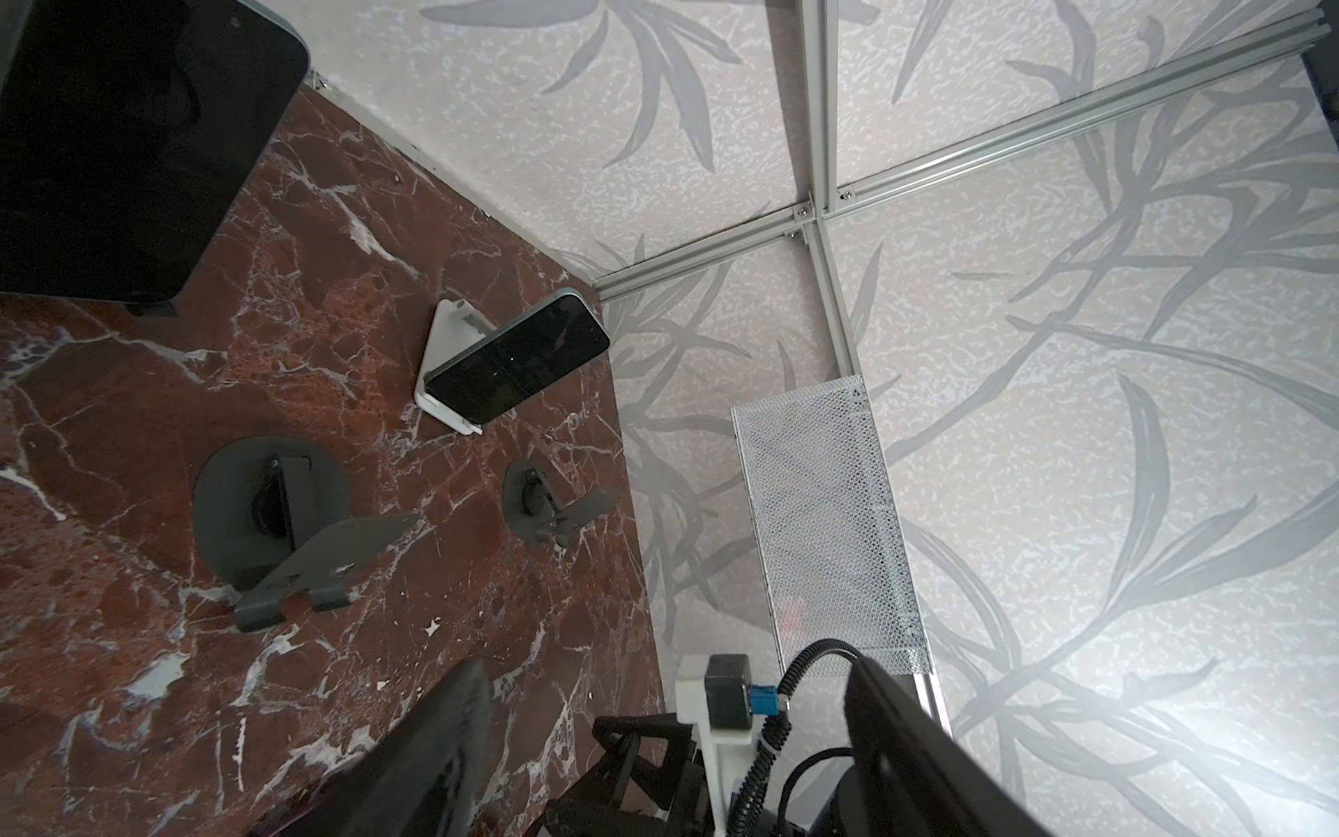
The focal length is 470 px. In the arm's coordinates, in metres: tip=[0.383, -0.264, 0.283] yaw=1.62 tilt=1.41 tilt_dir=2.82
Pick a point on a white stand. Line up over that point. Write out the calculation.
White stand: at (447, 340)
Spot straight below the gripper: left of the image
Gap right in the image ≈ 0.089 m
Gap up in the image ≈ 0.307 m
Image right, in the arm's axes = (cos(yaw), sin(yaw)) = (cos(1.62), sin(1.62)) = (-0.049, 0.999)
Image up, in the arm's axes = (-sin(yaw), cos(yaw)) = (-0.999, -0.049)
Move = gap right · image right + gap up · image up = 0.089 · (-0.049, 0.999) + 0.307 · (-0.999, -0.049) = (-0.311, 0.074) m
New position = tip + move = (0.383, -0.264) + (-0.311, 0.074) = (0.072, -0.190) m
Distance to move = √((-0.311)² + 0.074²) = 0.320 m
Already lined up (within 0.02 m)? 0.320 ≥ 0.02, so no
